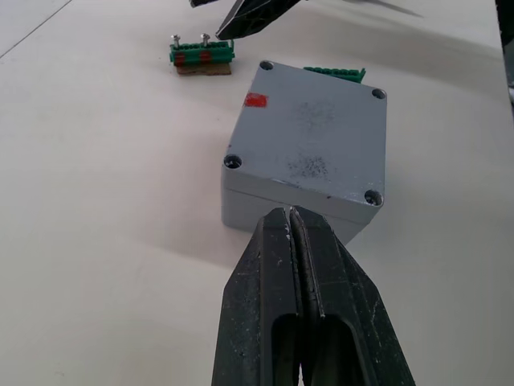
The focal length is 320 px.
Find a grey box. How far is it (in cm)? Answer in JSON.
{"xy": [307, 145], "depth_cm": 13.1}
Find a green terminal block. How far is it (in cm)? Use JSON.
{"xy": [213, 52], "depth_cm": 21.7}
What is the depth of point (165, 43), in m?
0.230
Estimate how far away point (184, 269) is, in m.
0.145
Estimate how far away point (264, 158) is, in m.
0.125
